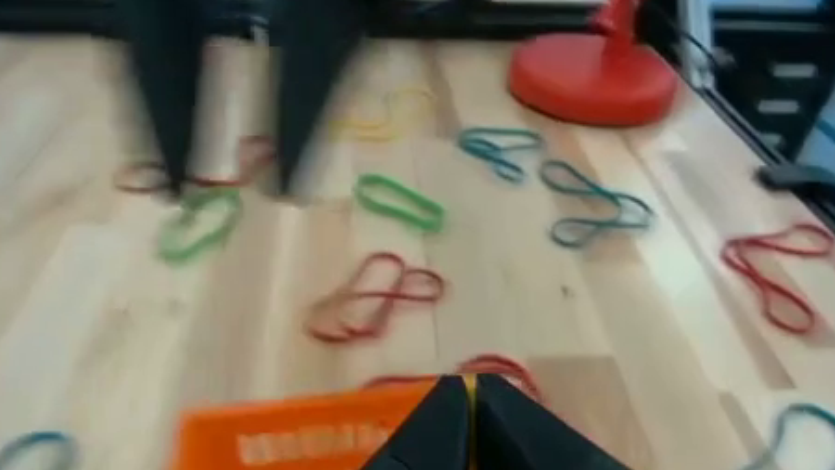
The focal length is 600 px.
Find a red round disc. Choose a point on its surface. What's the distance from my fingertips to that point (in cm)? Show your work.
Where the fingertips would meet: pixel (477, 403), depth ~ 11.0 cm
Red round disc: pixel (592, 80), depth ~ 51.2 cm
Ahead = object depth - fingertip depth = 51.2 - 11.0 = 40.2 cm
Right of the fingertips ~ 13.7 cm
Down from the fingertips ~ -20.5 cm
Distance = sqrt(ahead**2 + right**2 + down**2) = sqrt(40.2**2 + 13.7**2 + (-20.5)**2) = 47.2 cm
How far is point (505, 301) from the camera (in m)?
0.336
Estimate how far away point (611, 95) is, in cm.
49.4
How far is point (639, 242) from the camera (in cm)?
38.2
